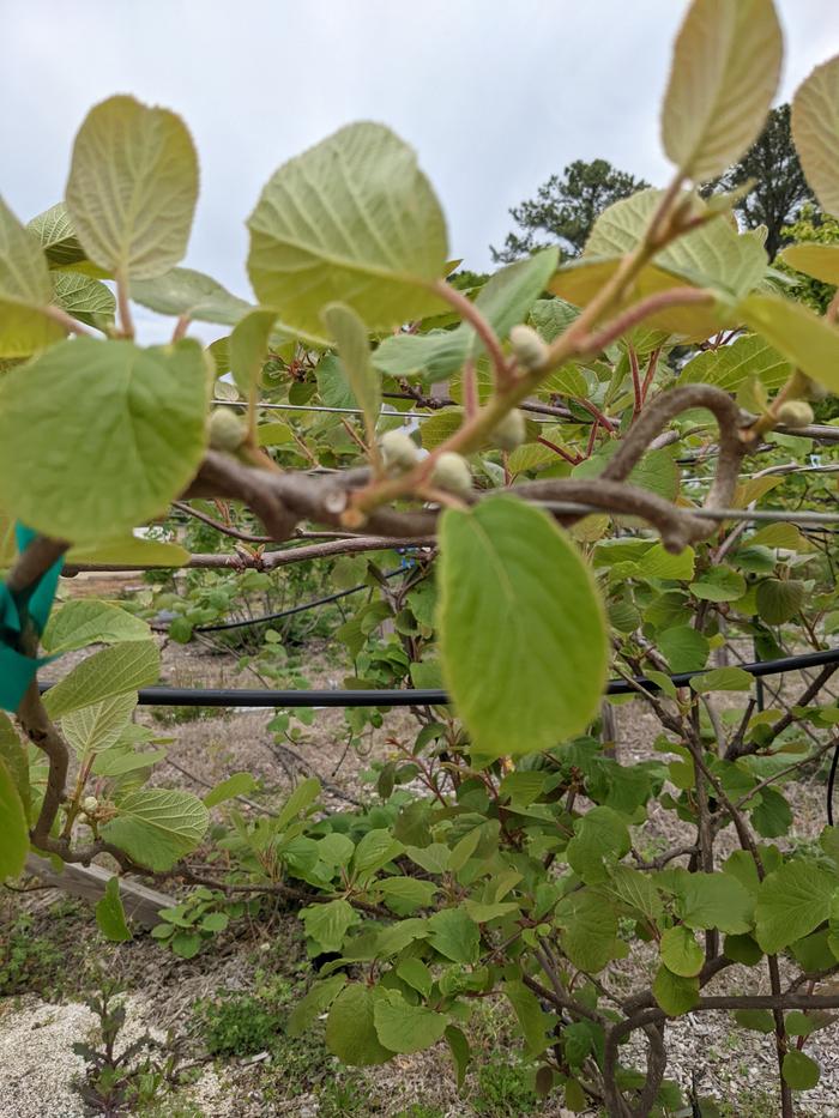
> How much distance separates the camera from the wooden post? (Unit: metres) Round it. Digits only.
1.9
